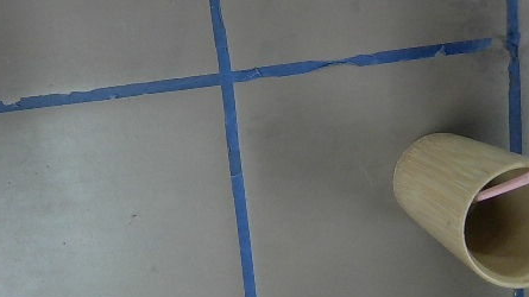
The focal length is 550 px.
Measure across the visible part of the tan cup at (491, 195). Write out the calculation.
Physical size ≈ 7.6 cm
Endpoints: (462, 261), (510, 154)
Size in the image = sqrt((510 - 462)^2 + (261 - 154)^2) = 117 px
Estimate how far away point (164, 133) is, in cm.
46.9
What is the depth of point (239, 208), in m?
0.480
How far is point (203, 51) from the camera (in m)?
0.457
